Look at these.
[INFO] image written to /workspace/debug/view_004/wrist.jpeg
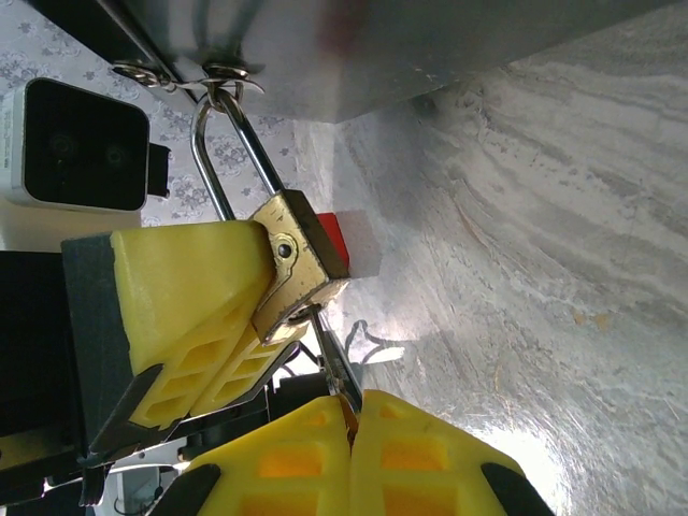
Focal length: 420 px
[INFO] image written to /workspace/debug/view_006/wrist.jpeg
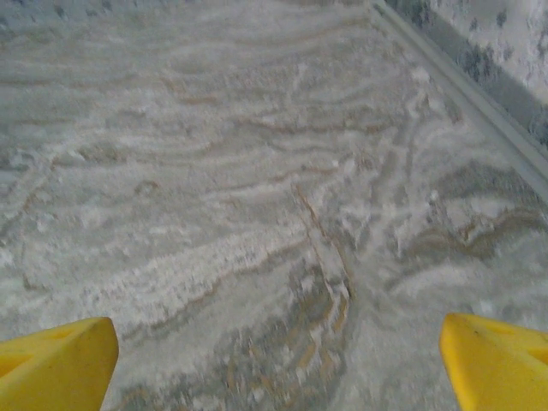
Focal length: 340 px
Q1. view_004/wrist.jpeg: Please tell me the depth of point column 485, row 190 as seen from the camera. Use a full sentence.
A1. The distance between the lens and point column 485, row 190 is 14.2 cm.

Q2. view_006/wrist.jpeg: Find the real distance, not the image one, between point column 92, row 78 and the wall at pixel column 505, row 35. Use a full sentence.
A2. The vector from point column 92, row 78 to the wall at pixel column 505, row 35 has a length of 37.4 cm.

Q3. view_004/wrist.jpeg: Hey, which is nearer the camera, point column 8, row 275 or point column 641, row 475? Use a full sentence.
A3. Of point column 8, row 275 and point column 641, row 475, the lower depth value goes to point column 641, row 475.

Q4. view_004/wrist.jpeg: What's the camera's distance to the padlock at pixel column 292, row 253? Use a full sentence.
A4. The padlock at pixel column 292, row 253 has a depth from the camera of 9.5 cm.

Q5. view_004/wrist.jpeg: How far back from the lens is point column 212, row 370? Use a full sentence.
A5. From the look of it, point column 212, row 370 is 11.2 cm from the camera.

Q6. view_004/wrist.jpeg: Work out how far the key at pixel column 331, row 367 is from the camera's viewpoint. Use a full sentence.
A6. The distance from the camera to the key at pixel column 331, row 367 is 9.7 cm.

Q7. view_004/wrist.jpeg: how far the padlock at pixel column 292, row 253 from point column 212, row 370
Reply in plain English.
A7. Straight-line distance, the padlock at pixel column 292, row 253 to point column 212, row 370: 4.3 cm.

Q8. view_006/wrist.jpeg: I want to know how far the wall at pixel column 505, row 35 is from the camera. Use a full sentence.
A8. The distance between the lens and the wall at pixel column 505, row 35 is 30.3 cm.

